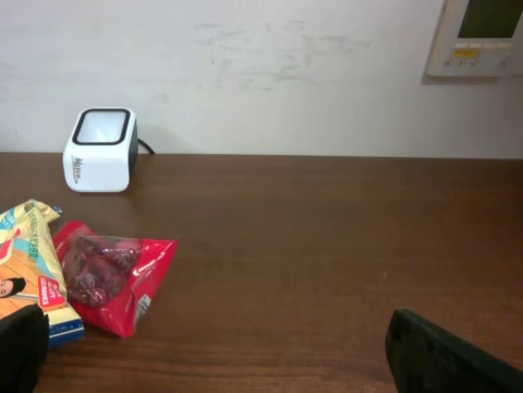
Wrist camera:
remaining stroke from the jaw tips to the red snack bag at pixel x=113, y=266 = 6.9 inches.
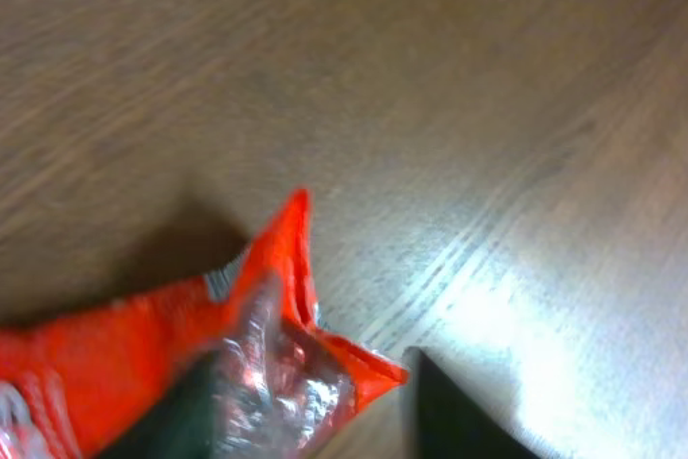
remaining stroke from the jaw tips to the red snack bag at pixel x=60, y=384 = 1.1 inches.
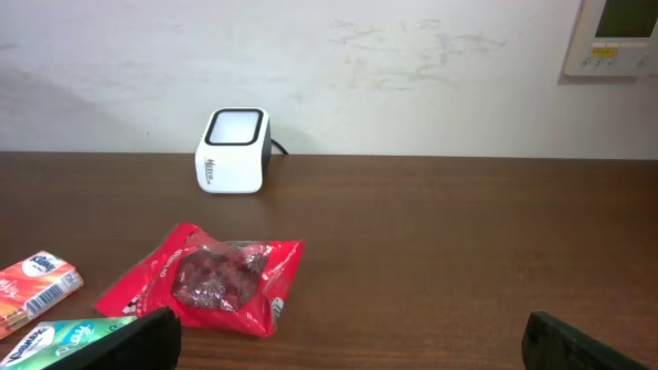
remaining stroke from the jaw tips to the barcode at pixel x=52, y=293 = 6.9 inches.
